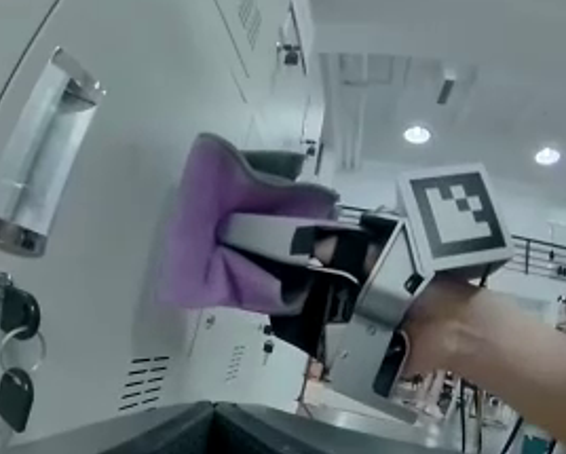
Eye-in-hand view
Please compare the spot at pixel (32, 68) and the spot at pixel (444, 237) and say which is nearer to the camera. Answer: spot at pixel (32, 68)
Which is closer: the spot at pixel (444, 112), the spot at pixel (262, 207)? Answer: spot at pixel (262, 207)
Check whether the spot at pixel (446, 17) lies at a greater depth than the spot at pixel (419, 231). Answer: yes
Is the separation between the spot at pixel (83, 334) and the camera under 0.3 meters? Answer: yes
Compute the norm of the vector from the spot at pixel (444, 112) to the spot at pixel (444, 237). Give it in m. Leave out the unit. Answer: 6.005
